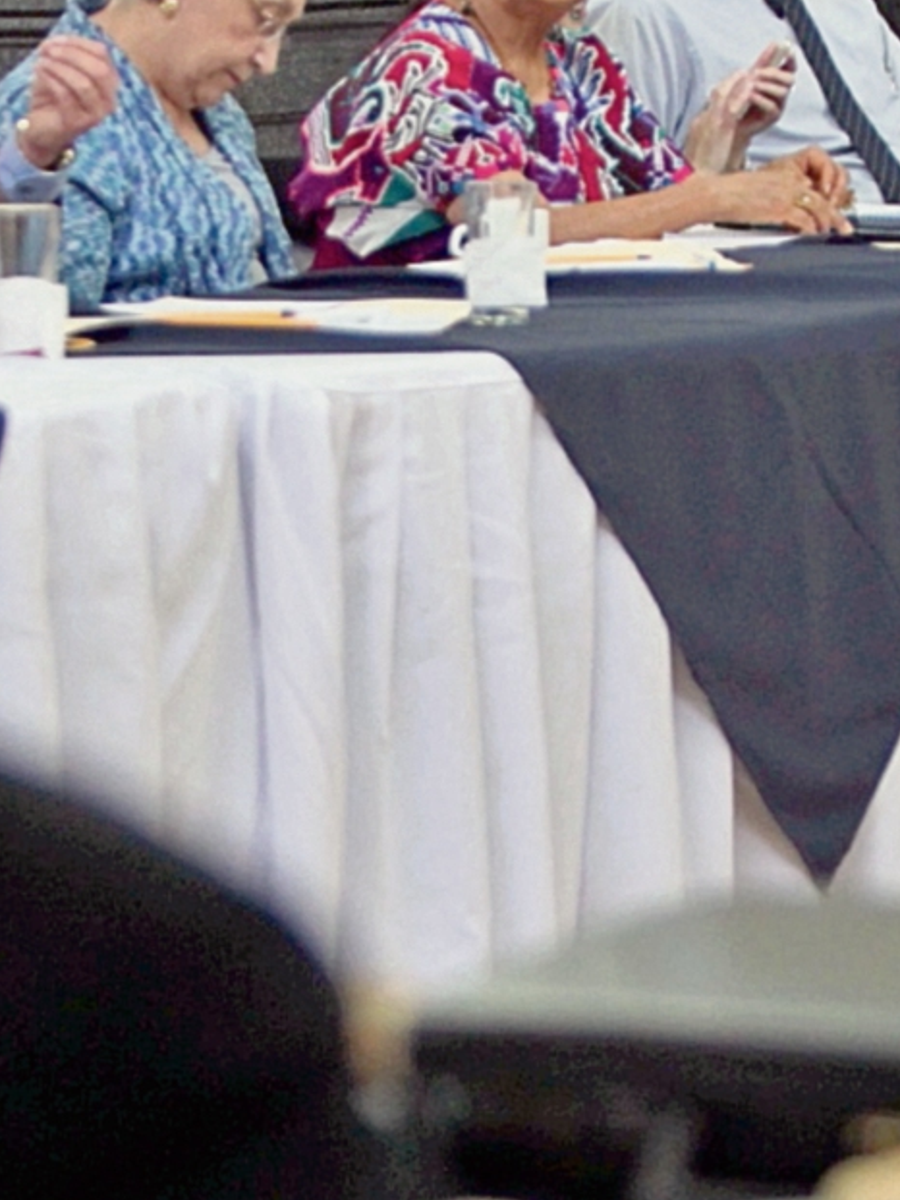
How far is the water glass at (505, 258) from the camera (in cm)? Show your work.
Edge pixels: (505, 173), (506, 325)
Actual size: about 12.7 cm
Size in pixels = sqrt((506 - 505)^2 + (325 - 173)^2) = 152 px
Focal length: about 6600 px
Depth = focal length * actual size / size in pixels = 6600 * 12.7 / 152 = 551.4 cm
